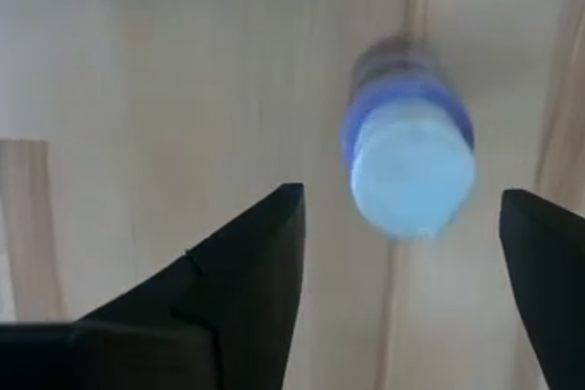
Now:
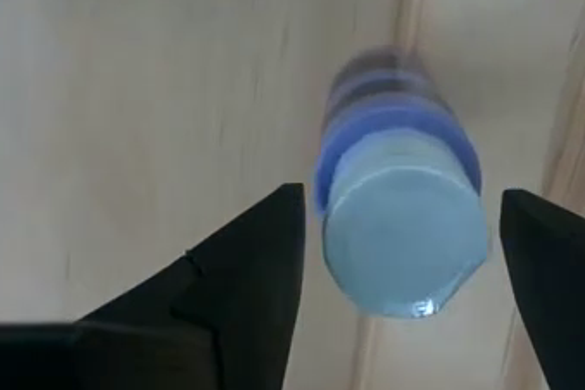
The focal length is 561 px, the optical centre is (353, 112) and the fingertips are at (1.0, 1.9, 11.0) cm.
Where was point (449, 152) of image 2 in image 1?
[448, 117]
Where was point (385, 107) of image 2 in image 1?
[397, 83]
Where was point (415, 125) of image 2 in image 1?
[421, 96]
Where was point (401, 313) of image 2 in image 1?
[417, 233]
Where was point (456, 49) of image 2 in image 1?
[458, 32]
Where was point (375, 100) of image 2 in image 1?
[389, 78]
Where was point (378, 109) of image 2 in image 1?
[392, 85]
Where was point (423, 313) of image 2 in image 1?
[430, 235]
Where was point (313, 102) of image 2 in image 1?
[337, 87]
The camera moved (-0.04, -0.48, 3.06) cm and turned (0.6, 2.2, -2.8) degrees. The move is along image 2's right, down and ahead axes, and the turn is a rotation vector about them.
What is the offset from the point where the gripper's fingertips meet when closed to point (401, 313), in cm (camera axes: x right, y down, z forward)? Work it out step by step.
Same point in image 1: (417, 233)
Lens distortion: small
Corrected for the turn = (417, 233) rotated by (-0.6, -2.2, 2.8) degrees = (389, 241)
Shift in y = 241 − 313 = -72 px
Pixels from centre = 241 − 112 = 129 px
Depth = (focal length × move down − pixels from centre × move ahead) / shift = (561 × (-0.48) − 129 × 3.06) / (-72) = (-269.28 − 394.74) / (-72) = -664.02 / (-72) = 9.2 cm
Right of the camera = (x − centre x) × depth / focal length = (401 − 353) × 9.2 / 561 = 0.8 cm
Down from the camera = (y − centre y) × depth / focal length = (313 − 112) × 9.2 / 561 = 3.3 cm
Offset = (right, down, depth) − fingertips = (0.8, 3.3, 9.2) − (1.0, 1.9, 11.0) = (-0.2, 1.4, -1.8) cm
Between the fingers? yes
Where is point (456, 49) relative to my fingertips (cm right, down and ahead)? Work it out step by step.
Same point in image 1: (458, 32)
Lens distortion: small
Corrected for the turn = (458, 32) rotated by (-0.6, -2.2, 2.8) degrees = (439, 43)
Shift in x = 439 − 456 = -17 px
Pixels from centre = 439 − 353 = 86 px
Depth = (focal length × move right − pixels from centre × move ahead) / shift = (561 × (-0.04) − 86 × 3.06) / (-17) = (-22.44 − 263.16) / (-17) = -285.6 / (-17) = 16.8 cm
Right of the camera = (x − centre x) × depth / focal length = (456 − 353) × 16.8 / 561 = 3.1 cm
Down from the camera = (y − centre y) × depth / focal length = (49 − 112) × 16.8 / 561 = -1.9 cm
Offset = (right, down, depth) − fingertips = (3.1, -1.9, 16.8) − (1.0, 1.9, 11.0) = (2.1, -3.8, 5.8) cm
Between the fingers? no
